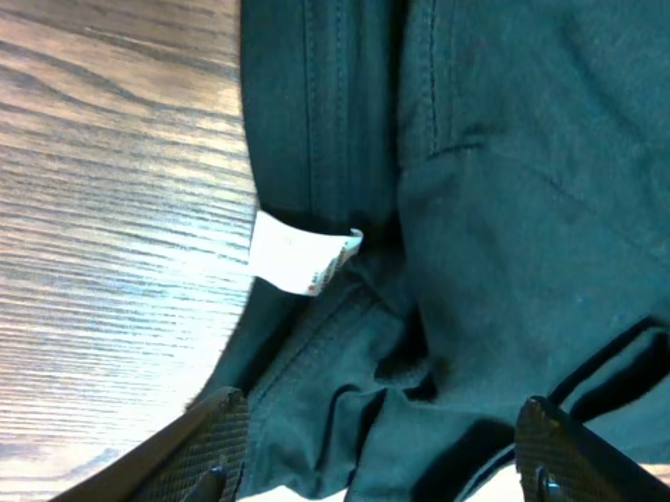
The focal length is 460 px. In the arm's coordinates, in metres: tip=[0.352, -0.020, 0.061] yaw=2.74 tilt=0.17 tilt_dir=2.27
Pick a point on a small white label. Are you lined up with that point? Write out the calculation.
Small white label: pixel (298, 257)
Going straight down, the gripper lands at: (353, 256)
Error right in the image ≈ -0.018 m
Error up in the image ≈ 0.001 m
Image right, in the arm's axes = (cos(yaw), sin(yaw)) = (cos(2.74), sin(2.74)) = (-0.920, 0.391)
Image up, in the arm's axes = (-sin(yaw), cos(yaw)) = (-0.391, -0.920)
Move = error right × image right + error up × image up = -0.018 × (-0.920, 0.391) + 0.001 × (-0.391, -0.920) = (0.016, -0.008) m
Target = tip + move = (0.352, -0.020) + (0.016, -0.008) = (0.368, -0.028) m
Distance to move = √(0.016² + (-0.008)²) = 0.018 m
Lined up (within 0.02 m)? 0.018 < 0.02, so yes
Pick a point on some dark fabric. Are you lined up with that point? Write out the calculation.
Dark fabric: pixel (566, 148)
Going straight down, the gripper lands at: (353, 256)
Error right in the image ≈ 0.068 m
Error up in the image ≈ 0.034 m
Image right, in the arm's axes = (cos(yaw), sin(yaw)) = (cos(2.74), sin(2.74)) = (-0.920, 0.391)
Image up, in the arm's axes = (-sin(yaw), cos(yaw)) = (-0.391, -0.920)
Move = error right × image right + error up × image up = 0.068 × (-0.920, 0.391) + 0.034 × (-0.391, -0.920) = (-0.076, -0.005) m
Target = tip + move = (0.352, -0.020) + (-0.076, -0.005) = (0.276, -0.025) m
Distance to move = √((-0.076)² + (-0.005)²) = 0.076 m
Lined up (within 0.02 m)? 0.076 ≥ 0.02, so no
